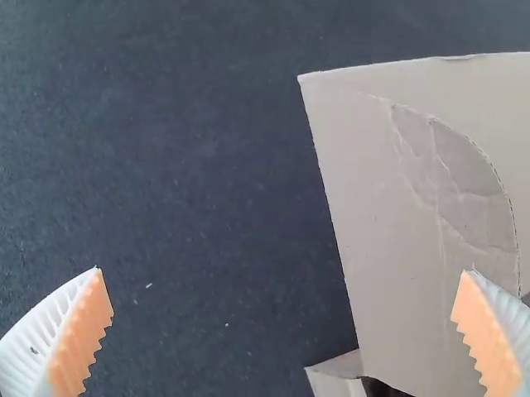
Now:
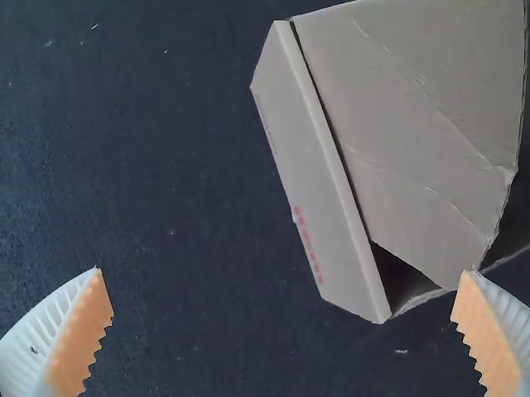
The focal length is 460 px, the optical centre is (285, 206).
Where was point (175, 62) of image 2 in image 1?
[237, 335]
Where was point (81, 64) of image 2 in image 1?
[138, 324]
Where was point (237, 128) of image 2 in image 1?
out of view
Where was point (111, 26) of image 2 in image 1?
[166, 285]
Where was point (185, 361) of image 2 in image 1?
out of view
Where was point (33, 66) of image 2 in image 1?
hidden
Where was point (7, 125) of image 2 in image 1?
hidden
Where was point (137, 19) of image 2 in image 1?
[194, 281]
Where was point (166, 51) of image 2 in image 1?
[226, 322]
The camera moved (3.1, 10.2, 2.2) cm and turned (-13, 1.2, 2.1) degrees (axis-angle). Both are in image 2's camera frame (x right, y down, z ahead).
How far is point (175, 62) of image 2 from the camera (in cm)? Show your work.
Match in image 1: (237, 335)
Lens distortion: too large to triangulate
Depth by eye ~ 25.0 cm
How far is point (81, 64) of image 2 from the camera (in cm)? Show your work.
Match in image 1: (138, 324)
Lens distortion: too large to triangulate
Depth by eye ~ 23.8 cm
